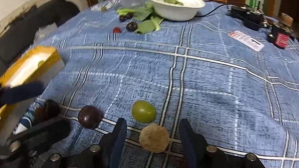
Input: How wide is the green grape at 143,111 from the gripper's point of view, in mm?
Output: Close to 28 mm.
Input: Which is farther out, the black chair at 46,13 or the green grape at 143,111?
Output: I think the black chair.
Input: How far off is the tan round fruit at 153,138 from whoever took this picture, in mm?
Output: It's 125 mm away.
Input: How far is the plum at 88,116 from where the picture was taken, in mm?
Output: 141 mm, roughly.
